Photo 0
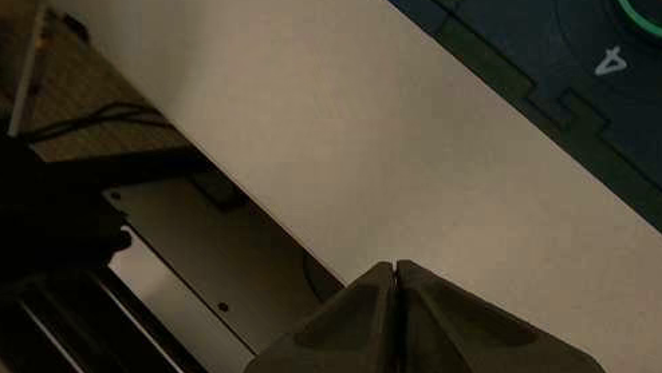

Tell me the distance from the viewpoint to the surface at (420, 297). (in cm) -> 11.2
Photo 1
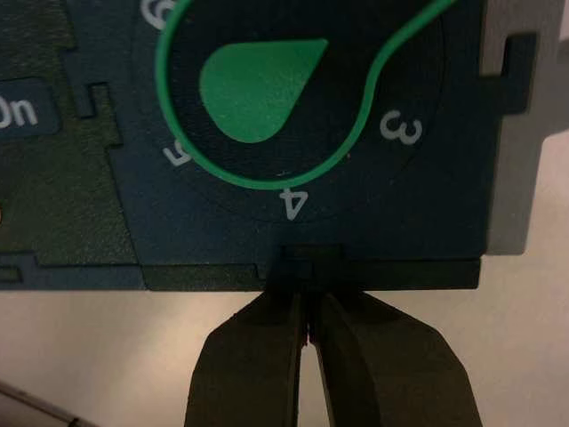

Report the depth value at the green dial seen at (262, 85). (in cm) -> 8.8
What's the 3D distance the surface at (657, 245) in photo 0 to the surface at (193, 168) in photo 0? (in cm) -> 49.4
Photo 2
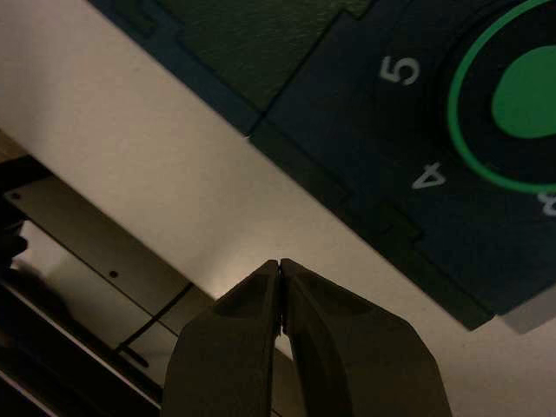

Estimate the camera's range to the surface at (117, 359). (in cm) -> 31.5
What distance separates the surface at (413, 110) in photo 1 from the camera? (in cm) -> 8.8
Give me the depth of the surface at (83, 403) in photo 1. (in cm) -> 28.9
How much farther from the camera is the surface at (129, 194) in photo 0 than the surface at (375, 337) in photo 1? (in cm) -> 46.5
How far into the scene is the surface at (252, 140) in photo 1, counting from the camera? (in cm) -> 9.4
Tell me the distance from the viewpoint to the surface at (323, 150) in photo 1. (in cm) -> 9.3
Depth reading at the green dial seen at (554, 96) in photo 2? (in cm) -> 7.9
